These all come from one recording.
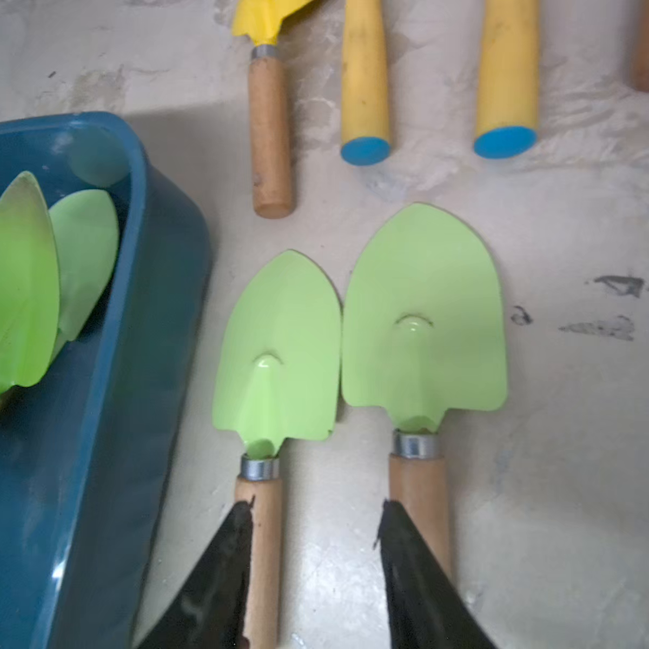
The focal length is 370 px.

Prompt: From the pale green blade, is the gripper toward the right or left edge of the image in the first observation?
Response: left

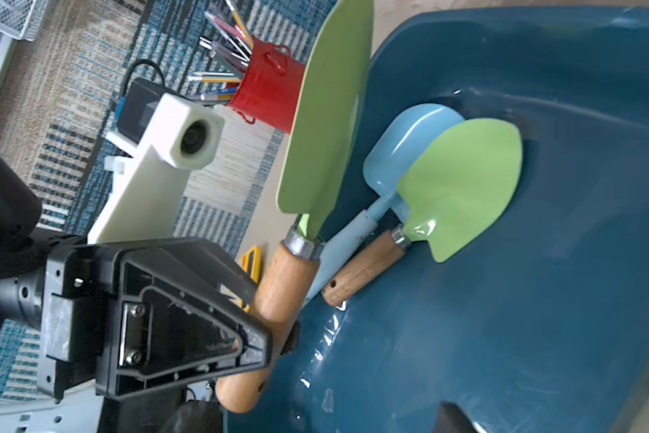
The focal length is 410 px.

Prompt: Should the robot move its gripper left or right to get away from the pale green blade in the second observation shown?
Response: left

